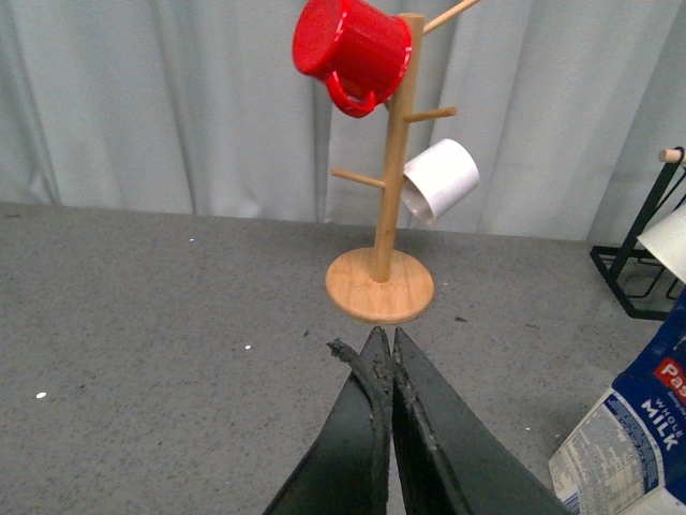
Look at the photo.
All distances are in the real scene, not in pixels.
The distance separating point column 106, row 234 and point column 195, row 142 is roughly 17.6 cm.
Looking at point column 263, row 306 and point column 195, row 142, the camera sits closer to point column 263, row 306.
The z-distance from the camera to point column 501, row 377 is 42.3 cm.
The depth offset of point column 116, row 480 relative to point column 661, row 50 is -18.2 cm.
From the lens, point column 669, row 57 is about 50.8 cm away.
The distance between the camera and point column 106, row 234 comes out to 58.5 cm.
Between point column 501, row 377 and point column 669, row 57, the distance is 43.6 cm.
